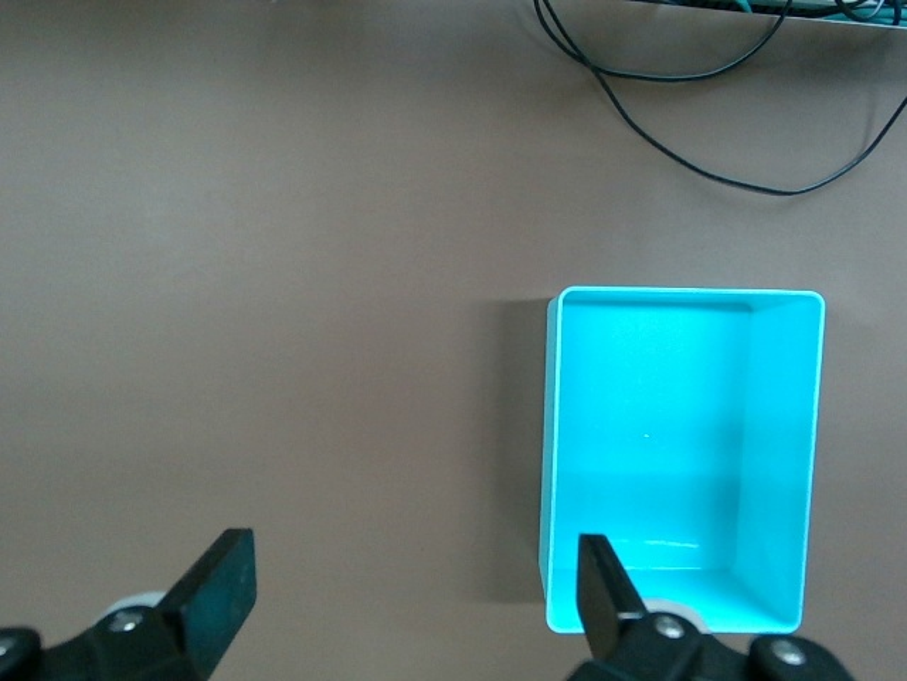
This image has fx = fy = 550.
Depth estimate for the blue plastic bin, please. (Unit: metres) 0.595m
